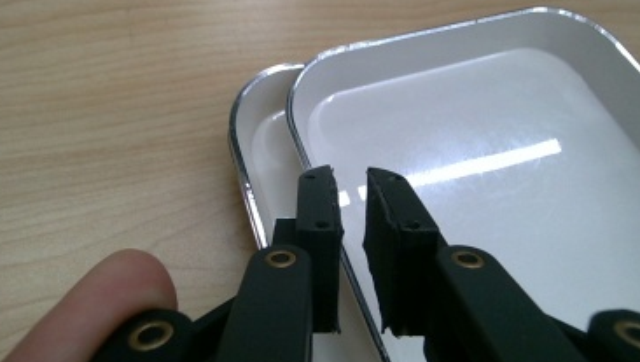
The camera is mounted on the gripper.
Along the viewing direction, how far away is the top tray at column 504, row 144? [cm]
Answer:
18.1 centimetres
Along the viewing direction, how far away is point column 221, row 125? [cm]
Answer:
15.5 centimetres
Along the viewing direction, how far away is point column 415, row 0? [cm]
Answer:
22.7 centimetres
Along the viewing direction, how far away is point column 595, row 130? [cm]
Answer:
18.7 centimetres
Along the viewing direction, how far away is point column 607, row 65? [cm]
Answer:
18.4 centimetres
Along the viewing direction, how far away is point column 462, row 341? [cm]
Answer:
5.9 centimetres
